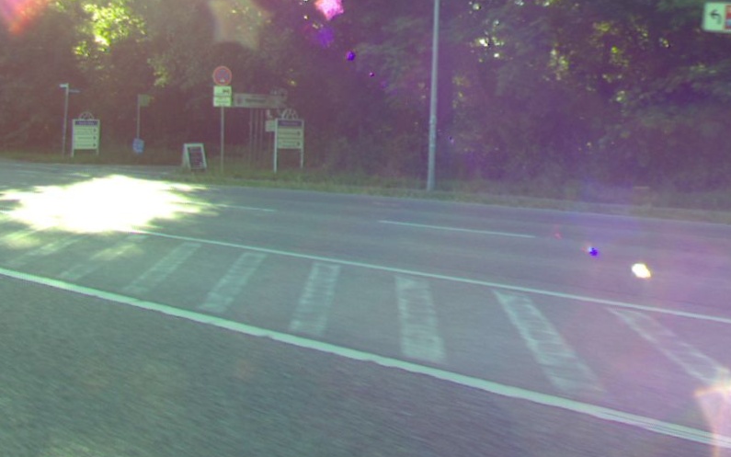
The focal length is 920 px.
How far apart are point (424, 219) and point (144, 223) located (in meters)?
4.42

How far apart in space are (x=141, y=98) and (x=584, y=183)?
2579 cm

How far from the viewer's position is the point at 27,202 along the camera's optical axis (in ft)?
63.2

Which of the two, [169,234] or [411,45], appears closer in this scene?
[169,234]

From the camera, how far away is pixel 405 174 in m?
25.3

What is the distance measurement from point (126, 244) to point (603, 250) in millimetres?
5894

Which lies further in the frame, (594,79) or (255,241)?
(594,79)

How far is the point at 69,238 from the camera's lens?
1260cm

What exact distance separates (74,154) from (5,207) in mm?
22723

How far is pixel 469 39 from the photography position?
22525 mm

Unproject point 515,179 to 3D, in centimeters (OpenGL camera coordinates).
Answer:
(385, 121, -2336)

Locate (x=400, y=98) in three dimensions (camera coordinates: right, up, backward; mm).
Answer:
(1043, 3764, -27069)

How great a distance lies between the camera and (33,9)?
44.6 m

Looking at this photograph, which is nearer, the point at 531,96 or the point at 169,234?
the point at 169,234

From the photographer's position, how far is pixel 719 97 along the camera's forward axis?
1812cm

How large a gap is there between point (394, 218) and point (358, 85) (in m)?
13.6

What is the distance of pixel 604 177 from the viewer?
21.2 metres

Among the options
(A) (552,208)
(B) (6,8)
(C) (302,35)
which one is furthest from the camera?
(B) (6,8)

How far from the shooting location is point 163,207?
58.5 feet

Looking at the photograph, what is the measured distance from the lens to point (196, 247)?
11523 millimetres

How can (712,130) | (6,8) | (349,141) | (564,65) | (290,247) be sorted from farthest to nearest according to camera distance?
(6,8), (349,141), (564,65), (712,130), (290,247)

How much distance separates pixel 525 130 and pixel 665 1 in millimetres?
5497

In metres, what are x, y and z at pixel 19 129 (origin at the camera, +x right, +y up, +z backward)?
(-16.27, 4.64, -44.01)
